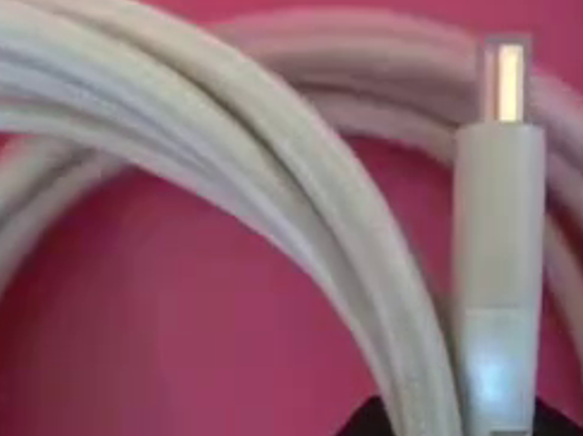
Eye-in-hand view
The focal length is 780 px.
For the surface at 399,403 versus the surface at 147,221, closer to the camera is the surface at 399,403.
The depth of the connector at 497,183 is 3.4 inches.
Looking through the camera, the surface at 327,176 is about 3.4 inches away.
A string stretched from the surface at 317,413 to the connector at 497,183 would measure 2.5 inches.
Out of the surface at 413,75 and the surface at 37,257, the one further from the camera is the surface at 37,257.
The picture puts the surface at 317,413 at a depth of 5.2 inches.
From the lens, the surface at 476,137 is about 3.4 inches away.
